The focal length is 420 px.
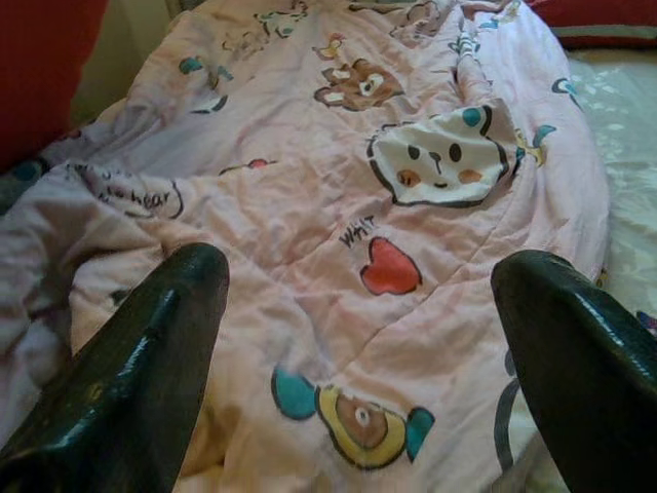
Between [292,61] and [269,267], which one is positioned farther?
[292,61]

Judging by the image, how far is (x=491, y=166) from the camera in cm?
57.7

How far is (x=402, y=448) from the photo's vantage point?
1.044 feet

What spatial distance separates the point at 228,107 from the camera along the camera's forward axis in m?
0.709

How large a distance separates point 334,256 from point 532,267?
37.6 centimetres

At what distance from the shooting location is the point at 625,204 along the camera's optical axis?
22.17 inches

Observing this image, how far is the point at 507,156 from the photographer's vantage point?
0.589m

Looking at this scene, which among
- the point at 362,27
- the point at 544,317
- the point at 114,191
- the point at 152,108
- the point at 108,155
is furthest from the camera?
the point at 362,27

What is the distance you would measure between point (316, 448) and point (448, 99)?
0.652 metres

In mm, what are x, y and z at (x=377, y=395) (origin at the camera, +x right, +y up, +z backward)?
(36, -123, -347)

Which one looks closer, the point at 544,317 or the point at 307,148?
the point at 544,317

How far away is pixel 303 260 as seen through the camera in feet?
1.531

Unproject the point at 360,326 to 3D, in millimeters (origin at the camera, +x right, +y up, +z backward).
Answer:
(26, -75, -404)

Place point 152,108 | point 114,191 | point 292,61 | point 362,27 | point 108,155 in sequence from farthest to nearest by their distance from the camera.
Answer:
point 362,27 → point 292,61 → point 152,108 → point 108,155 → point 114,191

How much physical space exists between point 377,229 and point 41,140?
0.516 metres

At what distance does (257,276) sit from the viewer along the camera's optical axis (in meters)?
0.390

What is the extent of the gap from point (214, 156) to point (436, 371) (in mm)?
435

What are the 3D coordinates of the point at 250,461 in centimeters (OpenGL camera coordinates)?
(-5.3, -13.6, -26.6)

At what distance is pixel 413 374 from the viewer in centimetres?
37.0

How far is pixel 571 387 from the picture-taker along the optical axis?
7.3cm

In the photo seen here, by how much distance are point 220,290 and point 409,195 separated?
463 millimetres

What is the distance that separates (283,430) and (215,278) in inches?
8.33

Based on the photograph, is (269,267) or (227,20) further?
(227,20)
